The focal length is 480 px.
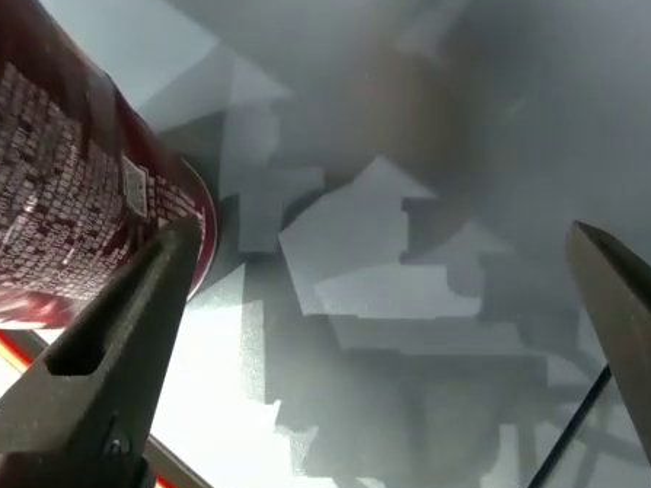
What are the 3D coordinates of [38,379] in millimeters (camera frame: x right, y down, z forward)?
(-45, 21, 77)

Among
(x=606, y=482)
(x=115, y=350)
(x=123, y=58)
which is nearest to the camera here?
(x=115, y=350)

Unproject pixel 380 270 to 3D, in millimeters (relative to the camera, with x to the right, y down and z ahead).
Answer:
(20, 10, 176)

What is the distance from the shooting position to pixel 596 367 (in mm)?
164

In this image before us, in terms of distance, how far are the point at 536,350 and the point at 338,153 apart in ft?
0.340

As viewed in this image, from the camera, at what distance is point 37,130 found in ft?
0.272

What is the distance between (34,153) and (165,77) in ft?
0.415

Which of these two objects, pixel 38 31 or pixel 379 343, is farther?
pixel 379 343

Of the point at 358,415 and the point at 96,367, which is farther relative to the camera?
the point at 358,415

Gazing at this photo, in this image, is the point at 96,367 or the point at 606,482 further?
the point at 606,482

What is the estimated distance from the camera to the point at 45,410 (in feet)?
0.236

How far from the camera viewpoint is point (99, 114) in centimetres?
10.2

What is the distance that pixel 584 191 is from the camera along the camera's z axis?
17.8cm

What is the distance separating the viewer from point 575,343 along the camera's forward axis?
0.166 meters

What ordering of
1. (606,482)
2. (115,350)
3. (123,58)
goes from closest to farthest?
(115,350) → (606,482) → (123,58)

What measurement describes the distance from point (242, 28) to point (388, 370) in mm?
150

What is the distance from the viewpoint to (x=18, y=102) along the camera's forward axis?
3.06 inches

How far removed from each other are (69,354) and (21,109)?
0.134 feet

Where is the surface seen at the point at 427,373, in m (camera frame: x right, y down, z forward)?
(0.036, 0.046, 0.167)

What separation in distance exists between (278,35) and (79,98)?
0.401 feet

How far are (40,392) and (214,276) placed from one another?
0.341 ft

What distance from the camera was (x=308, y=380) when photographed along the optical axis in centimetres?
16.8

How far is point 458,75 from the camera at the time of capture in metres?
0.190
